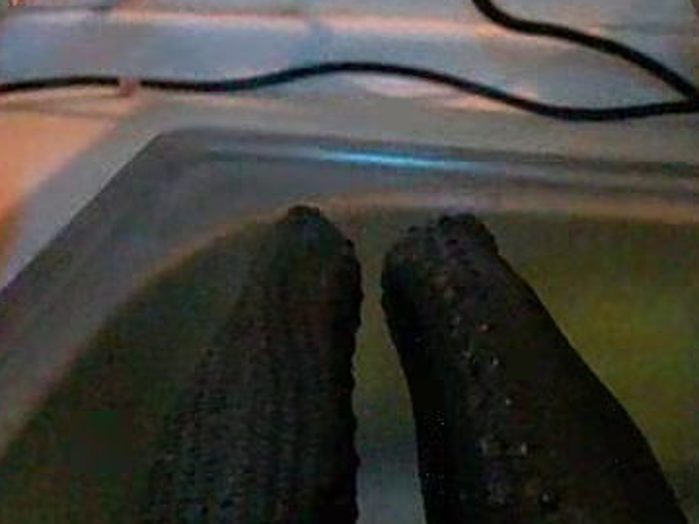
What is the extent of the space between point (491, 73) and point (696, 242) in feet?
0.402

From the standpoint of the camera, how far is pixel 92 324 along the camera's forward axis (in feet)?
0.793

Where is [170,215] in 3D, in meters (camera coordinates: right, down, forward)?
(-0.069, -0.018, 0.294)

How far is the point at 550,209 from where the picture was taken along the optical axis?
0.994 ft

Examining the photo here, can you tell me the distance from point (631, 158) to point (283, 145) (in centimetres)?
14.8

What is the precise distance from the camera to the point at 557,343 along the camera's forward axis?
0.077 meters

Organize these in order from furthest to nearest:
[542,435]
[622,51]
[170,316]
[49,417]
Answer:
[622,51] → [170,316] → [49,417] → [542,435]

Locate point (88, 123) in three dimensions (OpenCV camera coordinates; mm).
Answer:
(-125, -66, 361)

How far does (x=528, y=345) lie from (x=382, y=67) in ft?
1.046

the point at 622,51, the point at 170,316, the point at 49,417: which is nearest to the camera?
the point at 49,417

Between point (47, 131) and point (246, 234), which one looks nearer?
point (246, 234)

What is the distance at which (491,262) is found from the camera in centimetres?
9.0

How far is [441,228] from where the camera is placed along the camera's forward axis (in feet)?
0.320

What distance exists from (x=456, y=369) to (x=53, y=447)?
0.567ft

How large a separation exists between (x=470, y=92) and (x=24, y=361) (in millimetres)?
237

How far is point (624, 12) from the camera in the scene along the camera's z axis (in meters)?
0.354

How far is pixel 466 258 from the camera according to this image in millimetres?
90

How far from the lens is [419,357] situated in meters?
0.084

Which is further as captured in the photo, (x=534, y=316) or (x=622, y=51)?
(x=622, y=51)

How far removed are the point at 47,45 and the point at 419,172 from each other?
8.59 inches

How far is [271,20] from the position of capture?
1.251ft

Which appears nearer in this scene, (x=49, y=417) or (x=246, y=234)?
(x=49, y=417)

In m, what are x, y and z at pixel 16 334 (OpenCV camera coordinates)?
(-0.099, 0.021, 0.230)
